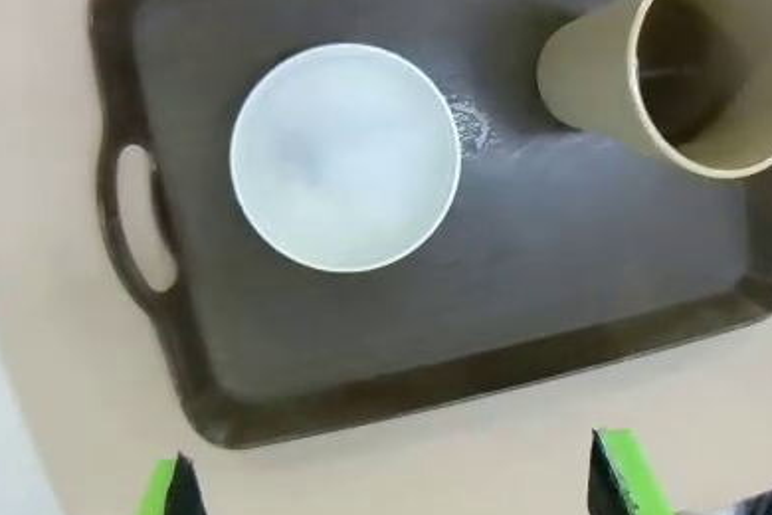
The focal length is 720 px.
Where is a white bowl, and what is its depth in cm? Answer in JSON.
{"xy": [343, 157], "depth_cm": 36.9}
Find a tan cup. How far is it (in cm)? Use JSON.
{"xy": [691, 68], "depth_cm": 36.2}
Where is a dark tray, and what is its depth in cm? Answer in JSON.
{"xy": [577, 256], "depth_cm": 43.6}
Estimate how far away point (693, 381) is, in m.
0.47
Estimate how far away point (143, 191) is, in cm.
38.7
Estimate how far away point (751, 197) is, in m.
0.45
